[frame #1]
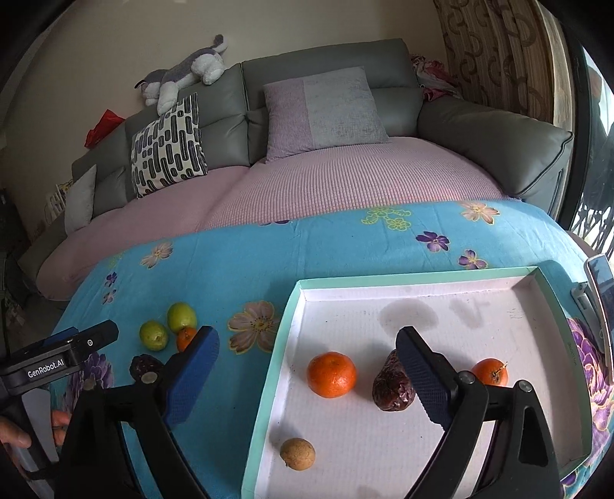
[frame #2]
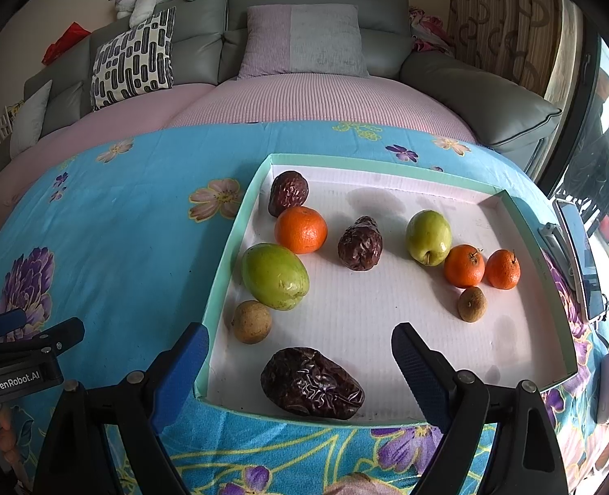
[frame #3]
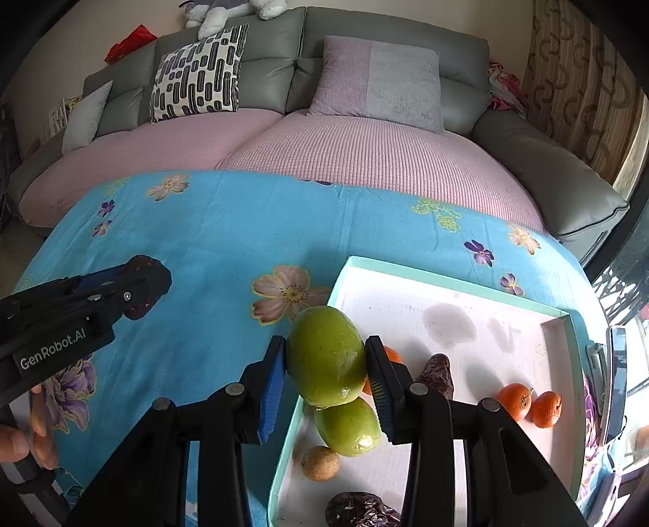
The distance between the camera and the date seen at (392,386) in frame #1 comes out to 140 millimeters.
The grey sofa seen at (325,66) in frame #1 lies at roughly 705 millimeters from the camera.
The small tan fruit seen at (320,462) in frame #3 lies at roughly 123 millimeters from the camera.
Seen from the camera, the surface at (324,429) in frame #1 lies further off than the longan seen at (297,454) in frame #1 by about 28 millimeters.
